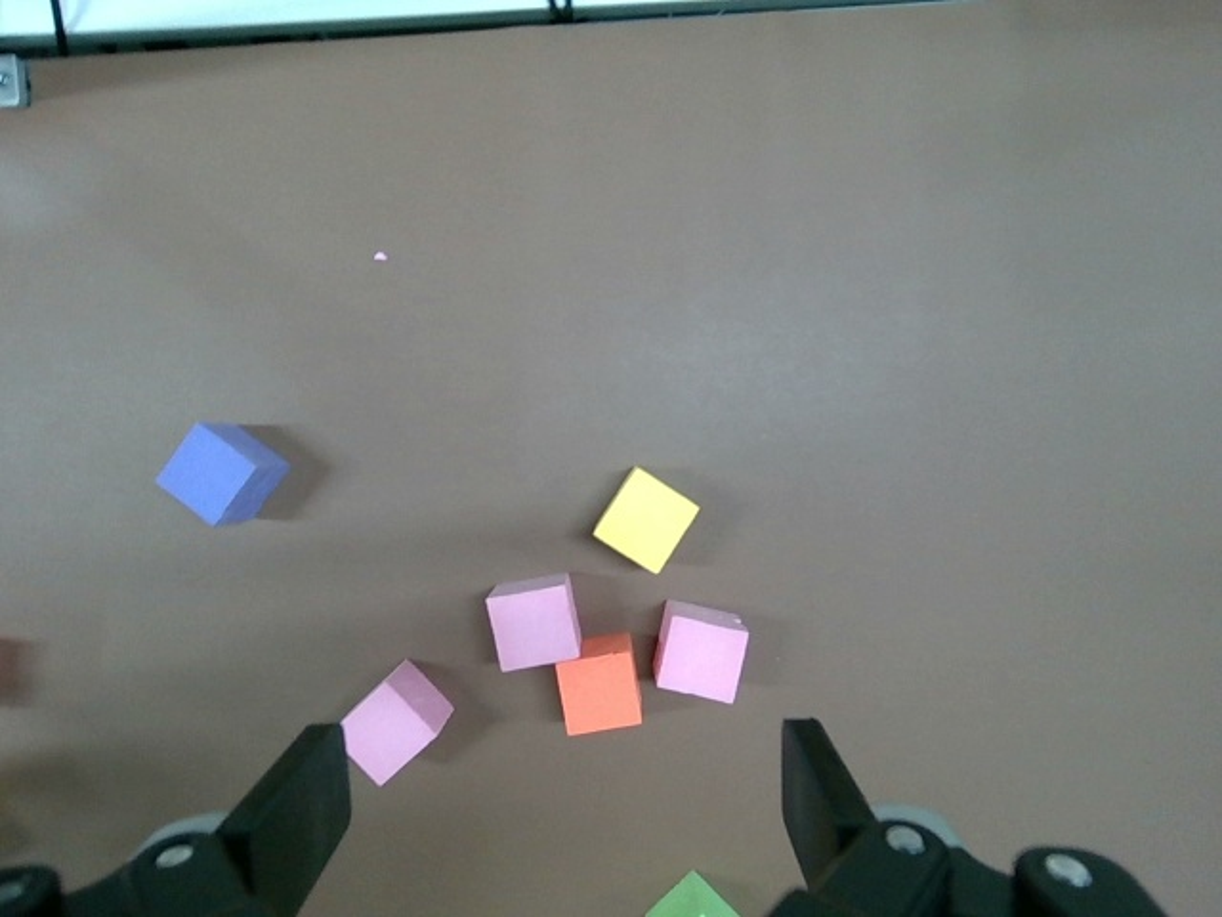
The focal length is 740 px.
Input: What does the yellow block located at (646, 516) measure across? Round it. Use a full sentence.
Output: The yellow block located at (646, 516) is approximately 2 inches in width.
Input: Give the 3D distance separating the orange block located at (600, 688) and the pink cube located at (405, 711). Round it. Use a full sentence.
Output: The pink cube located at (405, 711) lies at a distance from the orange block located at (600, 688) of about 6 inches.
